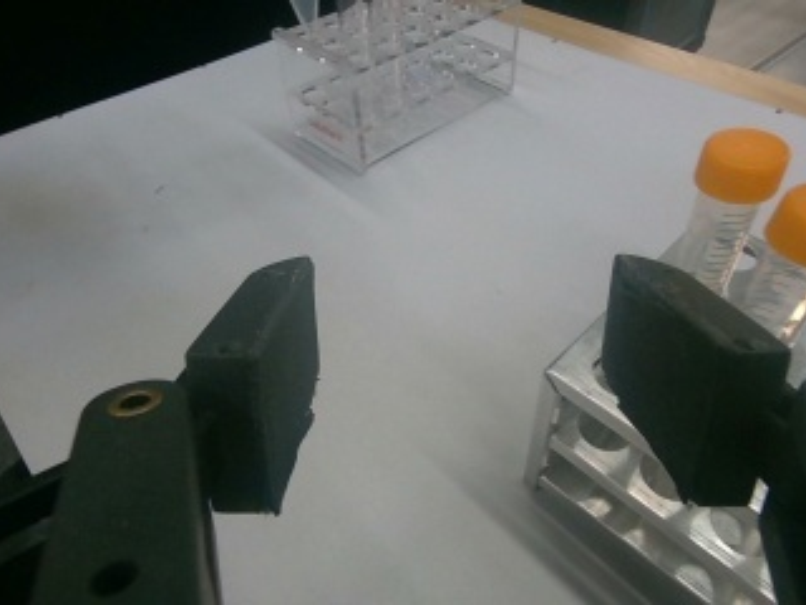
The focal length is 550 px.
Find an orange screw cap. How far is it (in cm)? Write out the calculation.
Pixel: (744, 160)
Opposite edges: (729, 203), (754, 128)
Size in the image = √((754 − 729)² + (203 − 128)²) = 79 px
Physical size ≈ 2.1 cm
Depth = focal length × physical size ÷ size in the image = 550 × 2.1 ÷ 79 = 14.6 cm
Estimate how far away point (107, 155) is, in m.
0.387
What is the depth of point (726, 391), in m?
0.075
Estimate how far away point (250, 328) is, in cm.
8.0
